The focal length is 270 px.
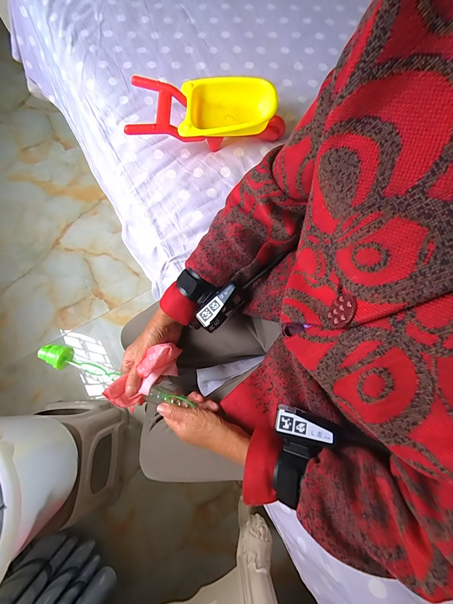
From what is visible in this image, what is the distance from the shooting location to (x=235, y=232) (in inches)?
13.25

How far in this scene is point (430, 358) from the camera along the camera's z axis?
169mm

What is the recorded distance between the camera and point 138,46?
2.078ft

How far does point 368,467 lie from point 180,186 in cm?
54.1

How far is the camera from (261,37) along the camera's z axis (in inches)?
25.56

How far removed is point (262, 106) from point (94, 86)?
38.0cm

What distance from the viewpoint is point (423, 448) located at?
0.607ft

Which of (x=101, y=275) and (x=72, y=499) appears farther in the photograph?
(x=101, y=275)

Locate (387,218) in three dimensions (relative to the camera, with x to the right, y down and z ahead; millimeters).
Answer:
(104, -54, 176)

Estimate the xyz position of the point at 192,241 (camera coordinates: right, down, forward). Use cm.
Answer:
(-6.6, -11.8, 53.4)

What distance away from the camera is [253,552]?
0.582 m

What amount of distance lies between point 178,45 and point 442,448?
0.877 m

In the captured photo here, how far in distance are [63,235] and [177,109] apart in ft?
2.410

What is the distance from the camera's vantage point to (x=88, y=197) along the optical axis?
1.120 metres

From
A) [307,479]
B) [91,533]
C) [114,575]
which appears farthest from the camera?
[91,533]

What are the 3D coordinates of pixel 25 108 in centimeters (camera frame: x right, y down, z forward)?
(-89.7, -86.1, 121.7)

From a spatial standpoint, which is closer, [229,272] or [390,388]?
[390,388]

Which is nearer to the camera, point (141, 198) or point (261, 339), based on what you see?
point (261, 339)

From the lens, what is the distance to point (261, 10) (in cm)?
67.3

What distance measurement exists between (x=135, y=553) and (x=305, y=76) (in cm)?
134.8

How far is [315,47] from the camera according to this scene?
2.102 ft

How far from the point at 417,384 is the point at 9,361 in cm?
116.0

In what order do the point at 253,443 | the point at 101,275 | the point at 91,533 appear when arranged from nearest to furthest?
the point at 253,443
the point at 91,533
the point at 101,275
